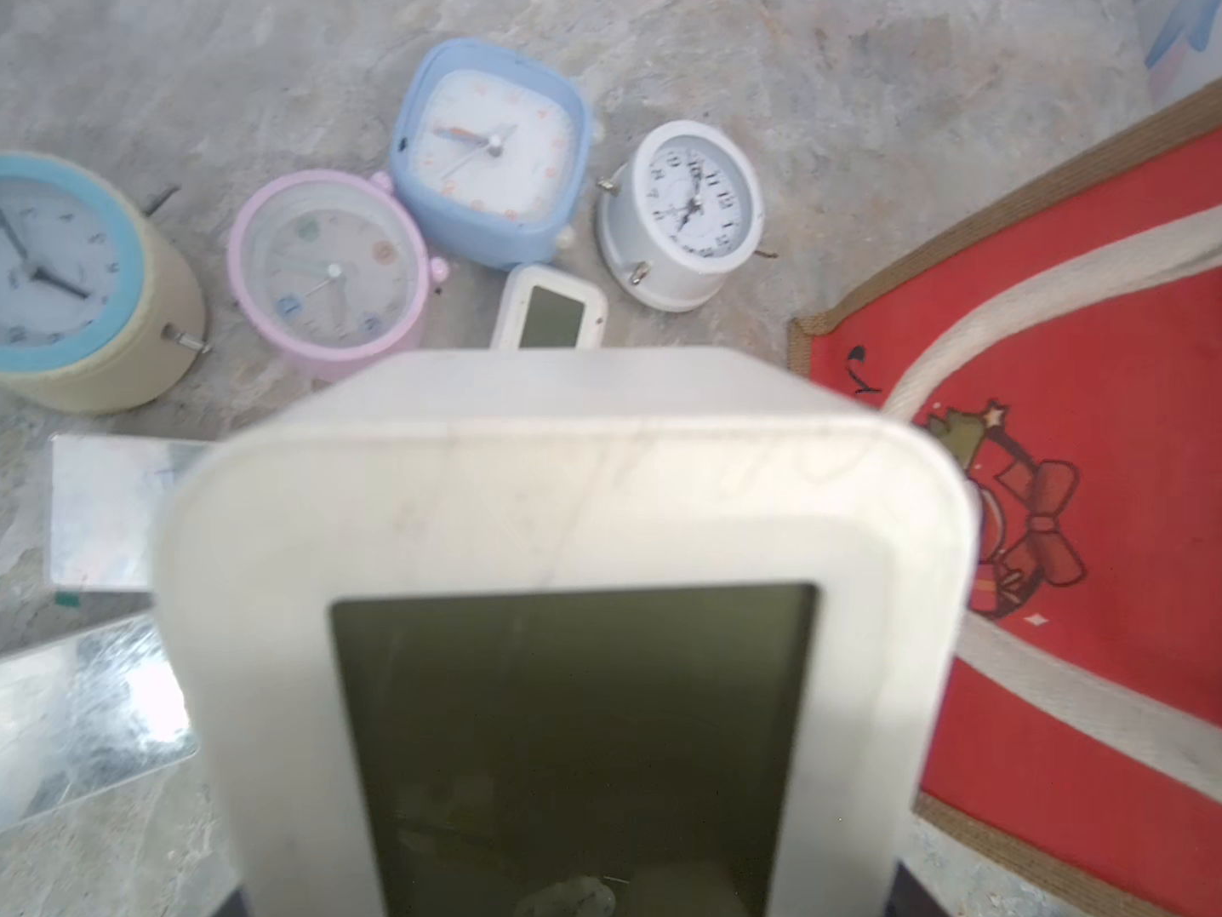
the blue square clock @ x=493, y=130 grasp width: 89 mm
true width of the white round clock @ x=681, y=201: 94 mm
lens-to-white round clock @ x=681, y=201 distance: 312 mm
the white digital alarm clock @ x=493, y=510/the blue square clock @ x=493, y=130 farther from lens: the blue square clock
